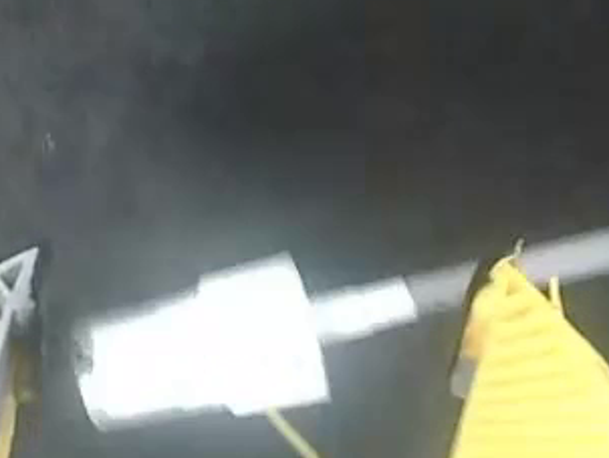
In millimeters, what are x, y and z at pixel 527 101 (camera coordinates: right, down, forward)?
(36, -21, 157)

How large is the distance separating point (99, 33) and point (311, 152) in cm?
4.1

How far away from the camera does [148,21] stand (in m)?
0.142

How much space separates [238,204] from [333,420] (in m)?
0.050

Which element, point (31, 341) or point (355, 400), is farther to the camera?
point (355, 400)

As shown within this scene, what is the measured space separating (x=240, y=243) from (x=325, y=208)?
0.016 m

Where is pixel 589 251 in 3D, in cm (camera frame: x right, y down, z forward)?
(4.9, 0.3, 17.2)

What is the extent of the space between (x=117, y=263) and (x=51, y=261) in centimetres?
1.2

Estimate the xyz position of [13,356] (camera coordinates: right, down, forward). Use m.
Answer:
(-0.036, 0.016, 0.112)

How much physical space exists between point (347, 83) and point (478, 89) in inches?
0.83

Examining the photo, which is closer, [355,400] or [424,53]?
[424,53]

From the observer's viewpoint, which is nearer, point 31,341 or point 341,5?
point 31,341

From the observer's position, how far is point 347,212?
0.163 metres

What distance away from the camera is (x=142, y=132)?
0.151 metres

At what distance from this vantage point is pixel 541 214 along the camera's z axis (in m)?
0.167

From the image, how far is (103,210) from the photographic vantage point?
0.514 feet

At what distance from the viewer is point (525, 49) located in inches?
6.01

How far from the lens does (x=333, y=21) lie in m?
0.146

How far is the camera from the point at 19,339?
11.4cm

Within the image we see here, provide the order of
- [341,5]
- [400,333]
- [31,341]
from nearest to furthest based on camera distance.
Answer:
[31,341] < [341,5] < [400,333]

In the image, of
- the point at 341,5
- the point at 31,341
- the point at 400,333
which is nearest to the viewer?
the point at 31,341

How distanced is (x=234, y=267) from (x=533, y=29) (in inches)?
2.48

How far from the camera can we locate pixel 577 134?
0.527 feet
